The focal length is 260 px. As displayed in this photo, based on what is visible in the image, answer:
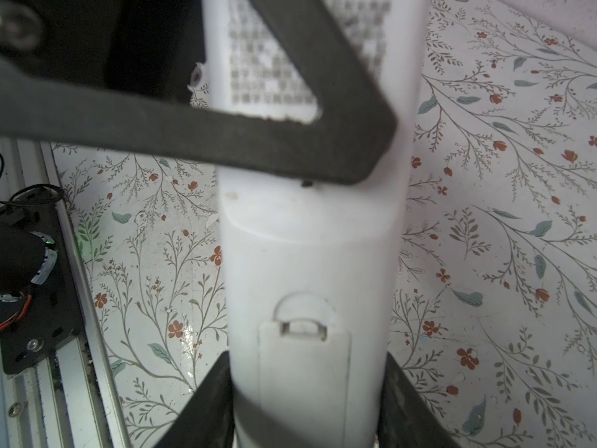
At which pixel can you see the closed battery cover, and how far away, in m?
(304, 375), 0.069 m

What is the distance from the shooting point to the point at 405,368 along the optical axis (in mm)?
225

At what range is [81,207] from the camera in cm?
33.0

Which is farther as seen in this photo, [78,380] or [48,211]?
[48,211]

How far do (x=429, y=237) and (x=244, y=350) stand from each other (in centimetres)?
25.1

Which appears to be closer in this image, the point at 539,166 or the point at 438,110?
the point at 539,166

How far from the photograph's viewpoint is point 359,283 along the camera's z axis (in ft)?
0.203

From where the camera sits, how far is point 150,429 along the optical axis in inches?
9.02

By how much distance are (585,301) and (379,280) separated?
0.987ft

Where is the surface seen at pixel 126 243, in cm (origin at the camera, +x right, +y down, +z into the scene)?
(-19.8, 2.1, 30.4)

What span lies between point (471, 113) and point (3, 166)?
0.637 m

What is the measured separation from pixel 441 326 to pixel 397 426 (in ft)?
0.648

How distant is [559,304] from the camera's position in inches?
9.09

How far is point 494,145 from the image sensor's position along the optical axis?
0.303 metres

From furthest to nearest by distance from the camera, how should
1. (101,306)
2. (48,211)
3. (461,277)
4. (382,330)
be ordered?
(48,211)
(101,306)
(461,277)
(382,330)

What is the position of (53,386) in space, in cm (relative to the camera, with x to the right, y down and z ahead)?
(-23.2, 14.4, 25.4)

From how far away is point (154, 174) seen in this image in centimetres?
33.9

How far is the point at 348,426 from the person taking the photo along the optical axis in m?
0.073
